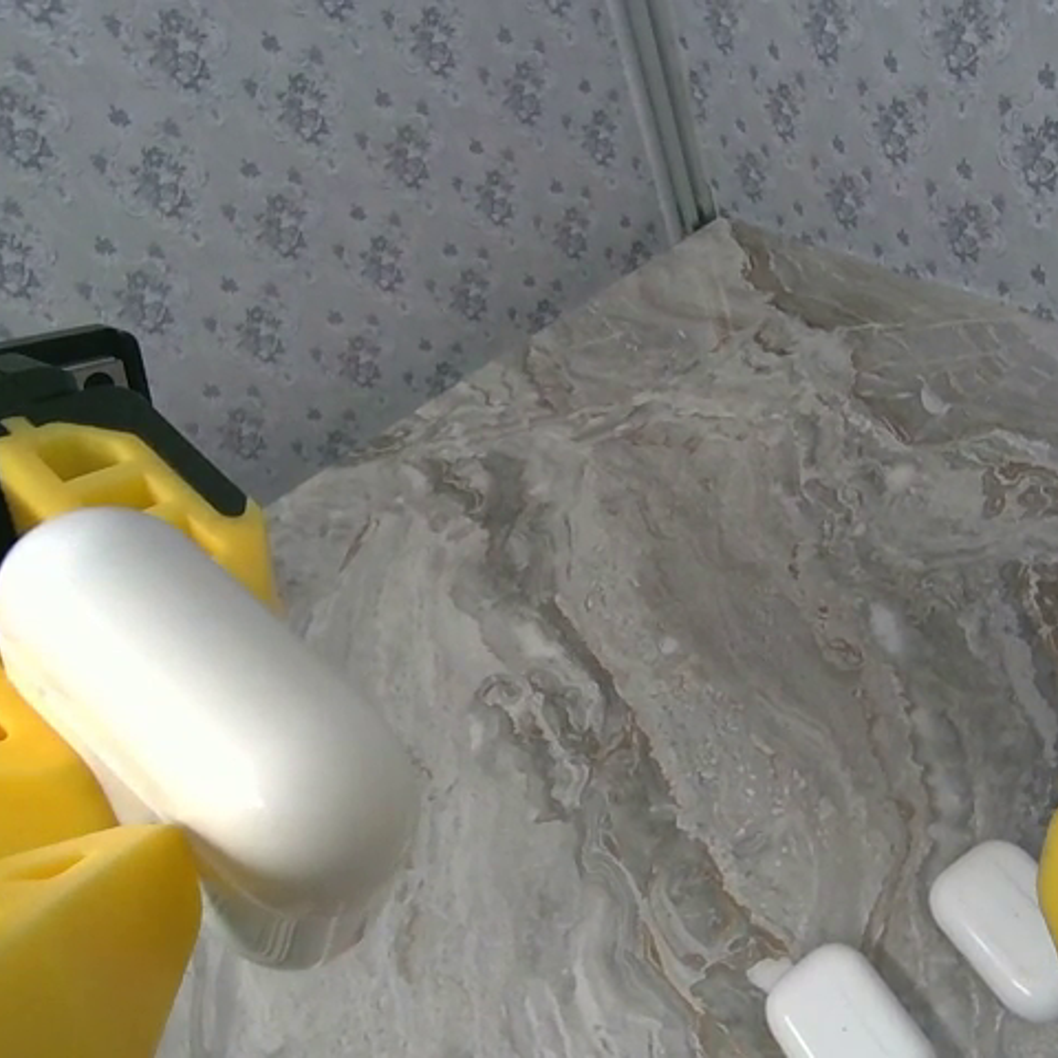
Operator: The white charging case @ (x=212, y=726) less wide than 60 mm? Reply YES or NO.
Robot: YES
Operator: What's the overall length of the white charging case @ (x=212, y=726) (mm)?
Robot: About 58 mm
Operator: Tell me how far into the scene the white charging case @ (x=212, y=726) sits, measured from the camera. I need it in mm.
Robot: About 88 mm
